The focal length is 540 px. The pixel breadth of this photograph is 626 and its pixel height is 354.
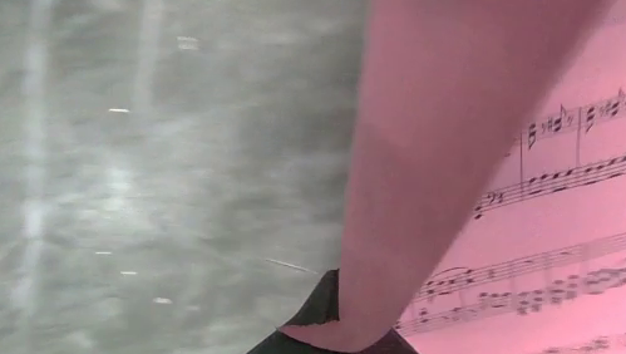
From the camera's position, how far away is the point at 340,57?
6.56 inches

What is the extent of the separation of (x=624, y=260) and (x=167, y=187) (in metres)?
0.164

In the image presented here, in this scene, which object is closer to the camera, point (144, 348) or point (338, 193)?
point (338, 193)

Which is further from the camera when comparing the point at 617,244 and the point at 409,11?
the point at 617,244

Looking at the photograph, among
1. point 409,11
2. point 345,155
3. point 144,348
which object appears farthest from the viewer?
point 144,348

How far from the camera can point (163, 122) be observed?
174 millimetres

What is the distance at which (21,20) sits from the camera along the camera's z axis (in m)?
0.164

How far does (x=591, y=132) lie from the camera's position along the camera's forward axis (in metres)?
0.170

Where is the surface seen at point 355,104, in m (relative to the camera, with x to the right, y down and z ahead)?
(0.014, -0.022, 0.172)

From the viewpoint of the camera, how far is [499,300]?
19.3cm

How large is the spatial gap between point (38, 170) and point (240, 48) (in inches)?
2.96

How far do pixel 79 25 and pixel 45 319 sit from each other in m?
0.104

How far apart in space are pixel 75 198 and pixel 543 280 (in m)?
0.164

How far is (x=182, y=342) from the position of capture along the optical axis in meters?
0.204

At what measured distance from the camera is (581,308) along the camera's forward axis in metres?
0.194

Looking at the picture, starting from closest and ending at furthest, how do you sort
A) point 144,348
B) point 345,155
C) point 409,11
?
point 409,11, point 345,155, point 144,348

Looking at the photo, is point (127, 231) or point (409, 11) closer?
point (409, 11)

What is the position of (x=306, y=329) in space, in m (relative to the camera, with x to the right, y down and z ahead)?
(-0.001, 0.028, 0.098)

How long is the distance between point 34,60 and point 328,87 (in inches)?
3.35

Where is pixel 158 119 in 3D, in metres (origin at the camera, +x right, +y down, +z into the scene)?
(-0.047, -0.017, 0.174)

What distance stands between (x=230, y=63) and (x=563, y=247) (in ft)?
0.426

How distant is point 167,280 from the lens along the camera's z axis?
0.194 meters

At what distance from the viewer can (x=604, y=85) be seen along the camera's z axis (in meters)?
0.165
